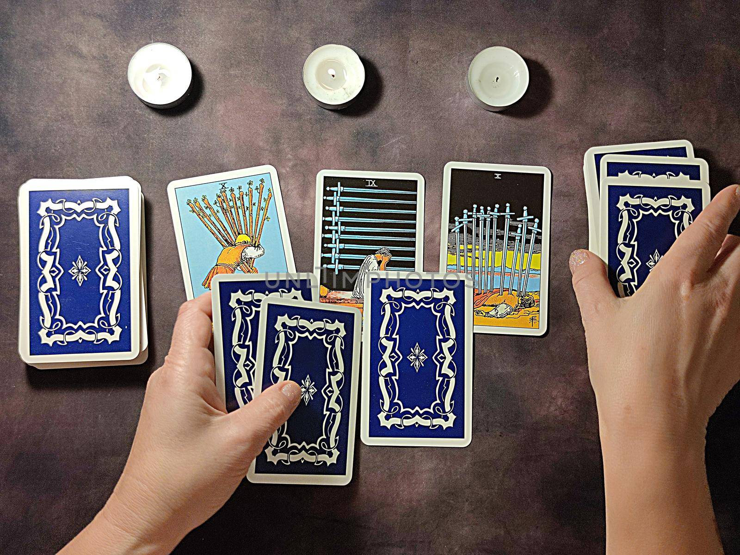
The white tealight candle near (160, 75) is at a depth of 442 millimetres.
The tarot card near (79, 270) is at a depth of 430 millimetres.
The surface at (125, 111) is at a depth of 443 millimetres.
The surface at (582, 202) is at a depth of 448 millimetres.
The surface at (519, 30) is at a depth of 452 millimetres.
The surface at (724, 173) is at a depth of 452 millimetres.
